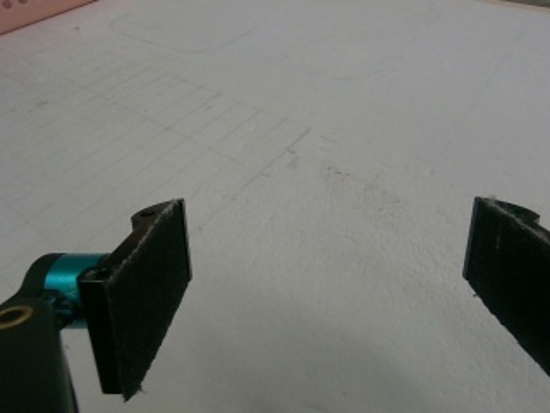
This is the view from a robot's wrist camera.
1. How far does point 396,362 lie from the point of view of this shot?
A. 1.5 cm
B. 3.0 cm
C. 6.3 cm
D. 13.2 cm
D. 13.2 cm
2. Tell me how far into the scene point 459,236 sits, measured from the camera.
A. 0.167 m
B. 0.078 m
A. 0.167 m
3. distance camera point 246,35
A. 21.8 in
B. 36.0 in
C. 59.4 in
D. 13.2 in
D. 13.2 in
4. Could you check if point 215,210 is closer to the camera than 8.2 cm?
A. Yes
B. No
B. No
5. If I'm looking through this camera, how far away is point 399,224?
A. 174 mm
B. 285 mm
A. 174 mm
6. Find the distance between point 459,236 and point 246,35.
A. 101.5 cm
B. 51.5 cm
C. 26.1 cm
C. 26.1 cm
